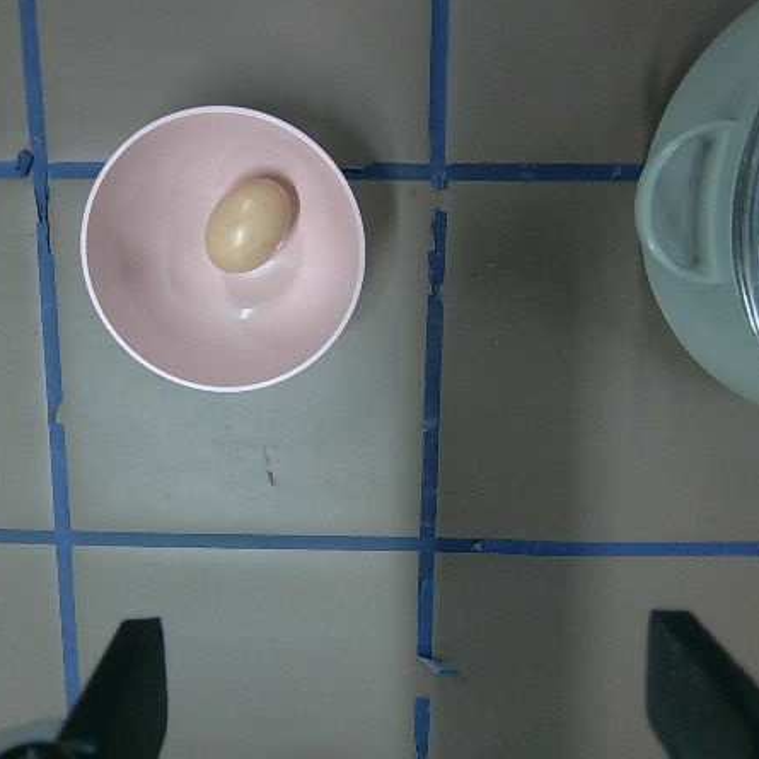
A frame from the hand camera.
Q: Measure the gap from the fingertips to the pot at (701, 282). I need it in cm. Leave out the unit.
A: 27.4
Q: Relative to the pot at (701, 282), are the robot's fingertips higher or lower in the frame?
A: lower
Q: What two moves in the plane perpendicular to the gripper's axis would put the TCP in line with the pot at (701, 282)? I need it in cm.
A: right by 15.6, then up by 6.8
